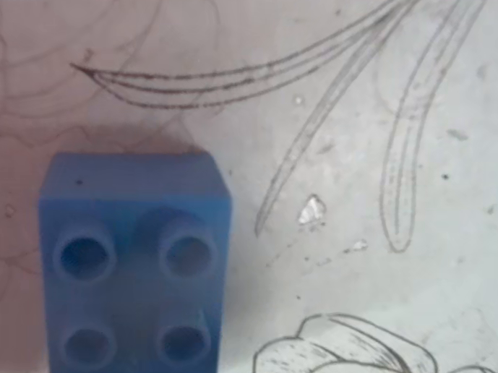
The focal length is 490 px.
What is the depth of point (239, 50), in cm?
9.0
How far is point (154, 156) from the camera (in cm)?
9.5
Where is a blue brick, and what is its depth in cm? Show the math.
Location: (130, 214)
Edges: (46, 329), (220, 329)
Span in the image = 220 - 46 = 174 px
Real span ≈ 3.0 cm
Depth = focal length * real span / span in the image = 490 * 3.0 / 174 = 8.4 cm
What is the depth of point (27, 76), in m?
0.088
